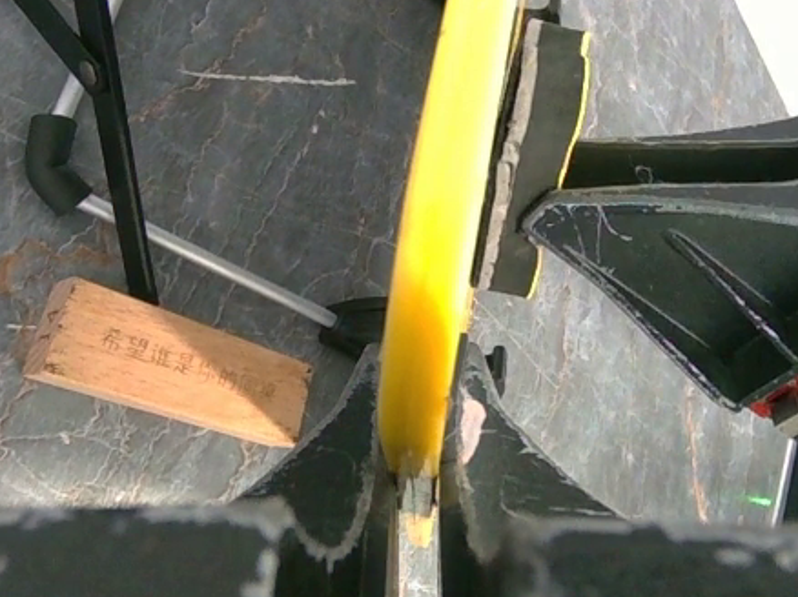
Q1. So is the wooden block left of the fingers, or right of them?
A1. left

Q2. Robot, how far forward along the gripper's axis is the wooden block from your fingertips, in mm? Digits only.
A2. 26

